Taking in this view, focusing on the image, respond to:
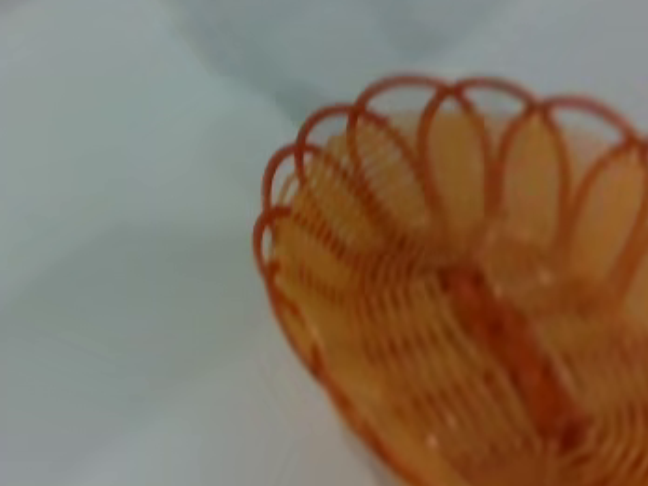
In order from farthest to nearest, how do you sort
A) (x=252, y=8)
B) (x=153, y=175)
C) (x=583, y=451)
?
(x=252, y=8), (x=153, y=175), (x=583, y=451)

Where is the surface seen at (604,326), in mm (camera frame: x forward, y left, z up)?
(354, -86, -26)

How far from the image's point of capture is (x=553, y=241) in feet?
1.198

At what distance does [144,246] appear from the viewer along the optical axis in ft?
1.368

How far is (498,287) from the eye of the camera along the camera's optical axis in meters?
0.362

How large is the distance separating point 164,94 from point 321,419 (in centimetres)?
18.6

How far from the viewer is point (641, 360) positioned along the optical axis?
34.5 centimetres

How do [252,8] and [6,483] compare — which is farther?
[252,8]

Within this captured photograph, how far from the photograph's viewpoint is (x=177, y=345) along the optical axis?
382mm

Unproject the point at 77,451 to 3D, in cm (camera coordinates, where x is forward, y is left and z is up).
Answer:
(35.1, 7.8, -6.6)

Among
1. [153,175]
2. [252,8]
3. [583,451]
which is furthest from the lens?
[252,8]

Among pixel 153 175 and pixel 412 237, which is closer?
pixel 412 237

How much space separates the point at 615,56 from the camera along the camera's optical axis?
49.3cm

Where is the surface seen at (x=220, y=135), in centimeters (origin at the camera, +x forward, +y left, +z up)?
(46.3, 4.2, 4.4)

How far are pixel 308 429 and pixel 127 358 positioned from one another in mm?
69

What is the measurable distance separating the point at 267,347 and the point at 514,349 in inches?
3.28

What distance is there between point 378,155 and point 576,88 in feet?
0.463

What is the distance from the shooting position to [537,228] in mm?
367

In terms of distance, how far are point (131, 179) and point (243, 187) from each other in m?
0.045

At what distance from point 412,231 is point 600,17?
7.59 inches

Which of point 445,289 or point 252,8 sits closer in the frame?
point 445,289

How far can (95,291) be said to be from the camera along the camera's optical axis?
0.401m

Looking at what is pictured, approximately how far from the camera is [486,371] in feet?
1.144
